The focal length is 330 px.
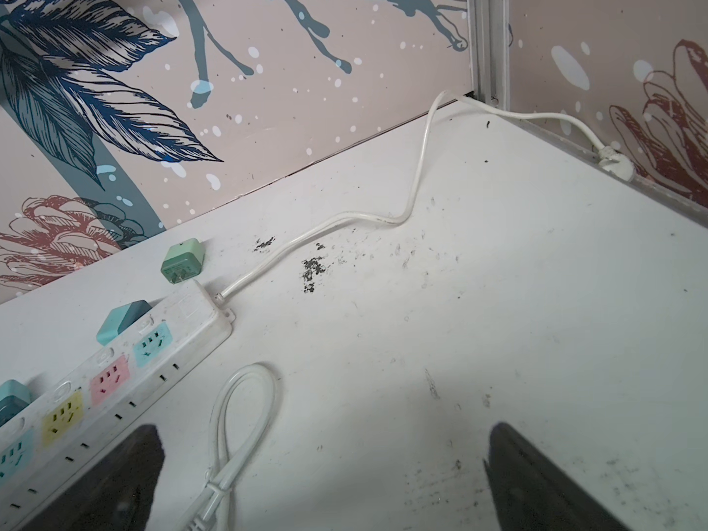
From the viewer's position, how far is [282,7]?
0.42 metres

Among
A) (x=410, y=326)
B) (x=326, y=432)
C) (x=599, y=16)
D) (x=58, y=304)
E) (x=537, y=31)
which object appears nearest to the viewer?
(x=326, y=432)

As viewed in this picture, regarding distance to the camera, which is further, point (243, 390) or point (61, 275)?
point (61, 275)

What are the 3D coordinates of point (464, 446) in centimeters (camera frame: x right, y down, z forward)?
(6.3, 9.8, 20.3)

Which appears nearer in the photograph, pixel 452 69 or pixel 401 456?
pixel 401 456

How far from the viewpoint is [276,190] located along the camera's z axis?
483mm

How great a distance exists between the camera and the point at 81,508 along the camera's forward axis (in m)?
0.06

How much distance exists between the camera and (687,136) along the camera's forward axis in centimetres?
30.3

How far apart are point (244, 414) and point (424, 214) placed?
24.2 centimetres

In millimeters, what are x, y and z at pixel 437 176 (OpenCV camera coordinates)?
(94, -97, 387)

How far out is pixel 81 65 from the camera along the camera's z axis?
15.53 inches

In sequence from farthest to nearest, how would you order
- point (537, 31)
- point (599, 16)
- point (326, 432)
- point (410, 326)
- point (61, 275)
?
point (61, 275), point (537, 31), point (599, 16), point (410, 326), point (326, 432)

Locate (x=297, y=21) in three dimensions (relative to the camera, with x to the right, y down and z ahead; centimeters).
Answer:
(-7.8, -31.0, 43.0)

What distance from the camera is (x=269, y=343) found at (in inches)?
11.53

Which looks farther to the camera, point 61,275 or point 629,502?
point 61,275

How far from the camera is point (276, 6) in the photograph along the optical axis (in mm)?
414

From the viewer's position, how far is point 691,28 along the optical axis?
264mm

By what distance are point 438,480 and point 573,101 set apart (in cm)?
41.2

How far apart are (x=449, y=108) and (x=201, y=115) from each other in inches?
14.44

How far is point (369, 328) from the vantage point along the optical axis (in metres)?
0.28

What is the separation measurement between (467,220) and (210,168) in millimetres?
400

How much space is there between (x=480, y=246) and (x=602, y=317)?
9.7 centimetres

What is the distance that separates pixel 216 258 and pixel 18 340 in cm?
29.6
